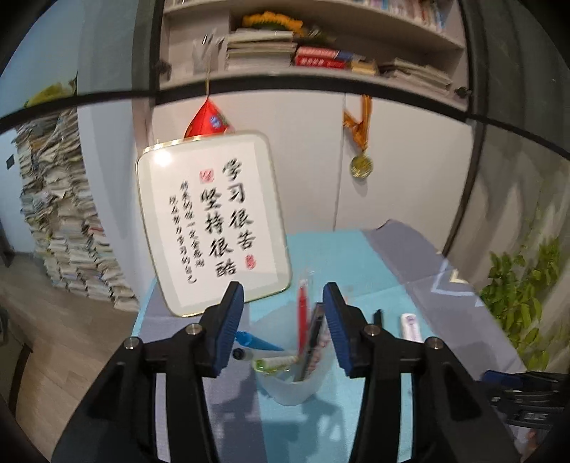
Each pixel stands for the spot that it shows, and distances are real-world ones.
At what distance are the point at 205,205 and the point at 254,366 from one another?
8.48 inches

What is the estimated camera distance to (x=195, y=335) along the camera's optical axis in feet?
0.23

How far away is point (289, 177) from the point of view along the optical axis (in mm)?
586

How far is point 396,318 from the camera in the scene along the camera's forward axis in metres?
0.27

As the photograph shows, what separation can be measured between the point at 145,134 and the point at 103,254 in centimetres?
60.3

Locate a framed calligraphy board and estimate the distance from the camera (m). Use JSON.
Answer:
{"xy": [214, 228], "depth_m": 0.284}

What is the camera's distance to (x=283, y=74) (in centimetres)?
45.7

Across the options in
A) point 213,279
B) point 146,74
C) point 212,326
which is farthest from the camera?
point 146,74

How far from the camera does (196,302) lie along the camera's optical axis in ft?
0.92

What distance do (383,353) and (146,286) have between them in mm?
858

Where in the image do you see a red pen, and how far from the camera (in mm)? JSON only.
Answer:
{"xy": [302, 313], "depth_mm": 180}

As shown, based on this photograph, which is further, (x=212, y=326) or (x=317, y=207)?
(x=317, y=207)

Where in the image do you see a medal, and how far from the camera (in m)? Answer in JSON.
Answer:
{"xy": [361, 166], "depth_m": 0.566}

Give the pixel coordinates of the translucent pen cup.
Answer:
(290, 378)

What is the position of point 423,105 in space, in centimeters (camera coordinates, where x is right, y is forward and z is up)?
(43.1, 50.1, 40.1)

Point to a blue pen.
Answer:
[258, 342]

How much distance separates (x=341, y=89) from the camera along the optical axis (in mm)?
481

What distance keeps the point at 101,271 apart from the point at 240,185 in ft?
3.16

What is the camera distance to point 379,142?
545 mm

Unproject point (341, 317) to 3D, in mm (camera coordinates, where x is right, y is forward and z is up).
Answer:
(24, 87, -37)

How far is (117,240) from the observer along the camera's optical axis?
574mm

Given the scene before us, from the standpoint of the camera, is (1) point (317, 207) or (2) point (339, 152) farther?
(1) point (317, 207)
